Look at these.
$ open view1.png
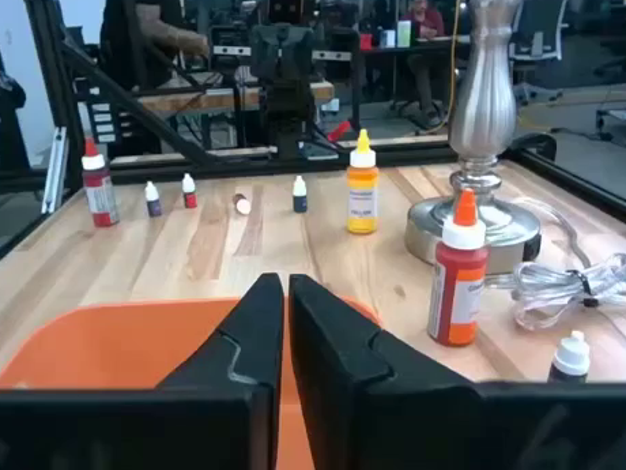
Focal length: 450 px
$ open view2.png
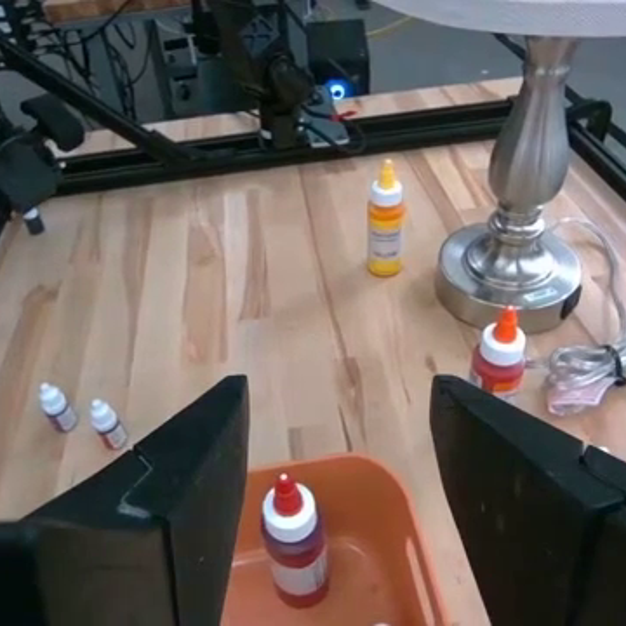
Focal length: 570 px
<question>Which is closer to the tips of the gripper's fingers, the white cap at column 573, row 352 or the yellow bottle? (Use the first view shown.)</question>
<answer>The white cap</answer>
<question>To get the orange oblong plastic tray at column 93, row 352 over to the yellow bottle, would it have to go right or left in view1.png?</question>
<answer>Right</answer>
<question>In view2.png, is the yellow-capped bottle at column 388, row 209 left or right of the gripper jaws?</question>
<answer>Right</answer>
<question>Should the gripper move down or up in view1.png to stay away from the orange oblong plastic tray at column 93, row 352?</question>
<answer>Up</answer>
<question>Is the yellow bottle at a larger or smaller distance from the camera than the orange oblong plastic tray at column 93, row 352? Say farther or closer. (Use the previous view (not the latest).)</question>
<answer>Farther</answer>
